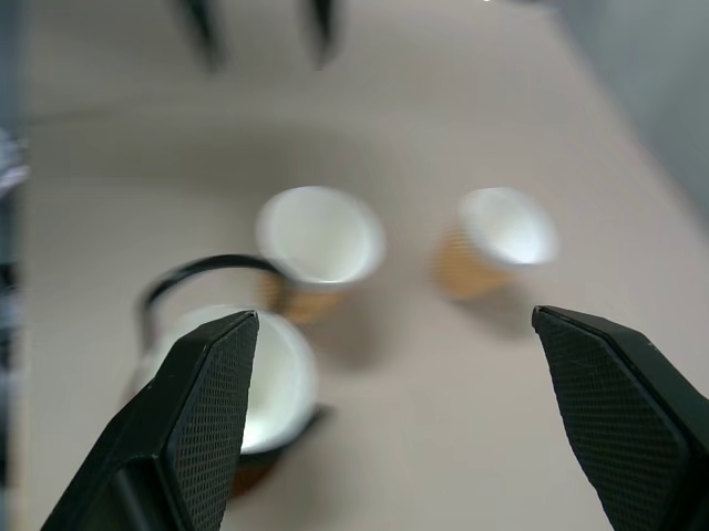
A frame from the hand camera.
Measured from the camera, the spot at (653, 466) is 2.5in away.
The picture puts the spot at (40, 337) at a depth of 10.7in.
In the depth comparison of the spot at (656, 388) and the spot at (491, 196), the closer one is the spot at (656, 388).
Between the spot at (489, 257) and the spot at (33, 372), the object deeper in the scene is the spot at (489, 257).
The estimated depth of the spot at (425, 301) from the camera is 14.8in.
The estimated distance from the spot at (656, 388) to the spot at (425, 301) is 12.2in.
